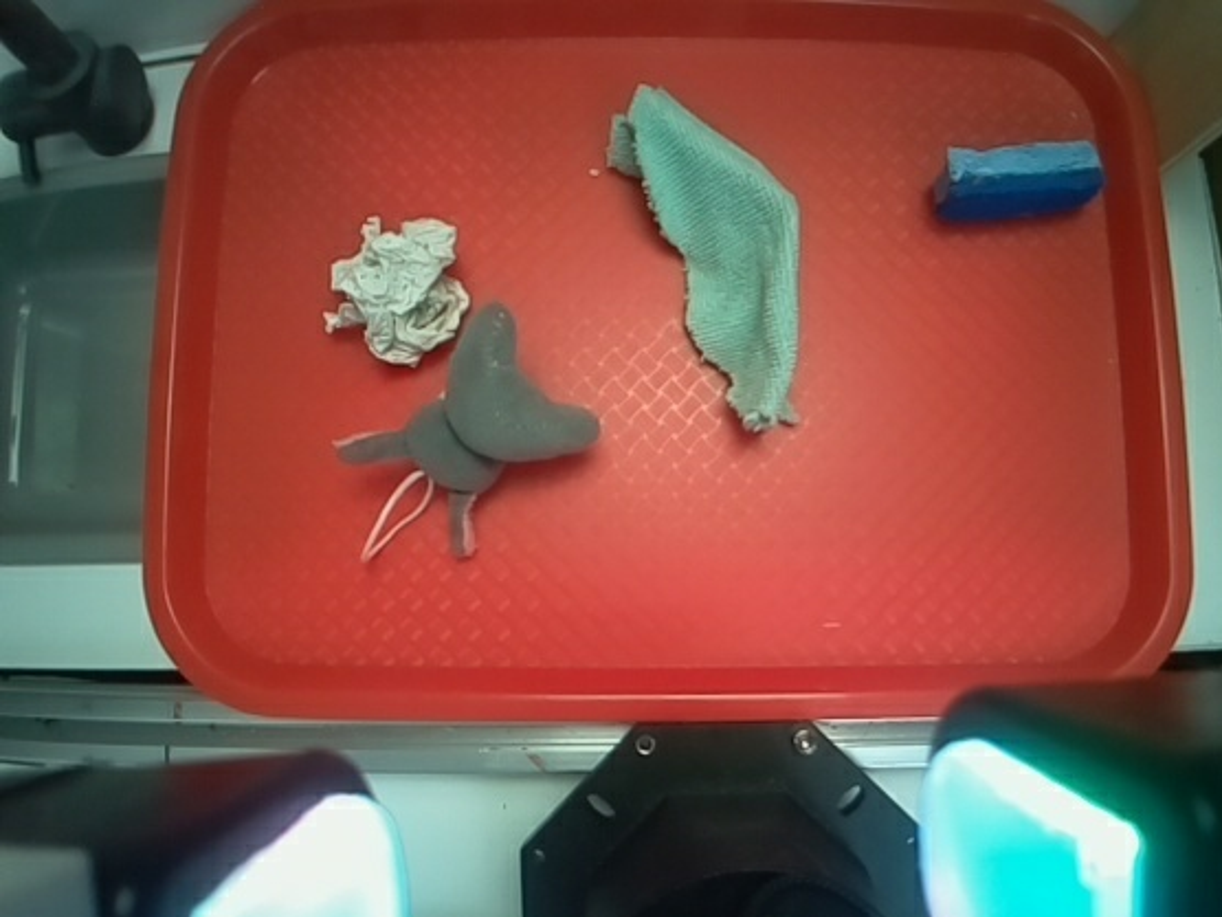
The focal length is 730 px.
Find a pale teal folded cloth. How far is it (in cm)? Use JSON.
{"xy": [726, 245], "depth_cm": 27.2}
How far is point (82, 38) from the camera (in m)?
0.260
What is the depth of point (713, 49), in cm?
29.5
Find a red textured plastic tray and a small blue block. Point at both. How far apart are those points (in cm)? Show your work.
Red textured plastic tray: at (924, 528), depth ≈ 28.6 cm
Small blue block: at (1018, 181), depth ≈ 27.2 cm
Difference across the image ≈ 13.9 cm
Depth difference = 28.6 - 27.2 = 1.4 cm
Total distance = √(difference across the image² + depth difference²) = √(13.9² + 1.4²) = 14.0 cm
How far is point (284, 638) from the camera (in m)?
0.276
